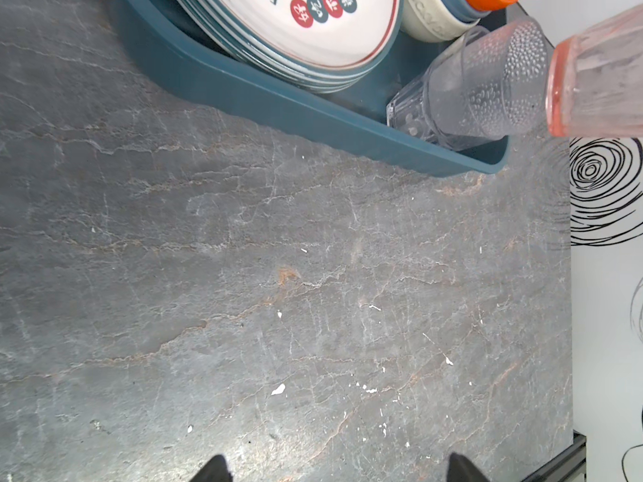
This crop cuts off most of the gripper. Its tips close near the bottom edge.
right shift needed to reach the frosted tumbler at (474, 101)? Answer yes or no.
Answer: Yes
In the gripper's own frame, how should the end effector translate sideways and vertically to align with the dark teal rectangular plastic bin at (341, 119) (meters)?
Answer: The sideways and vertical offset from the gripper's axis to the dark teal rectangular plastic bin at (341, 119) is 0.004 m to the right and 0.087 m up.
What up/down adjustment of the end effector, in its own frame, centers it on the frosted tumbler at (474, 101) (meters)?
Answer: The TCP, moving up or down in the gripper's own frame to center on the frosted tumbler at (474, 101), needs to go 0.098 m up.
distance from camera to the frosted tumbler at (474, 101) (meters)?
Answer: Around 0.246 m.
